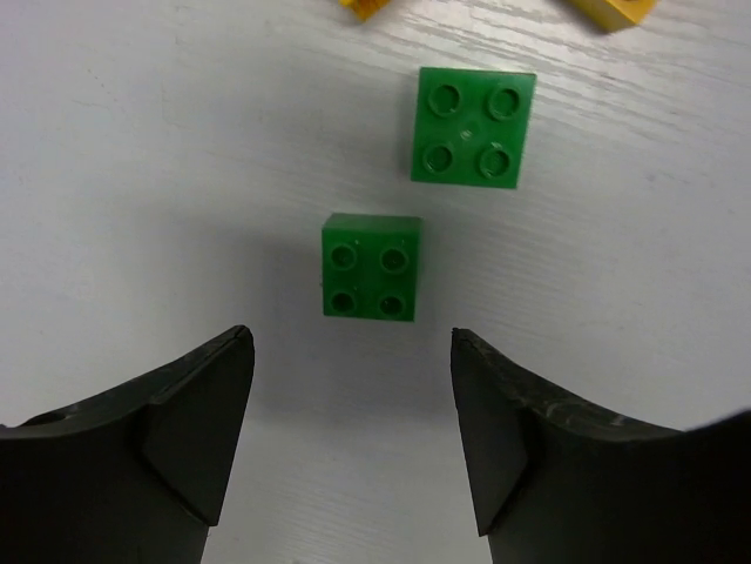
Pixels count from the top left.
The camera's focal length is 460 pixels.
Is the small green lego at <371, 267>'s width bigger than 1.3cm? Answer in JSON.
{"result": true}
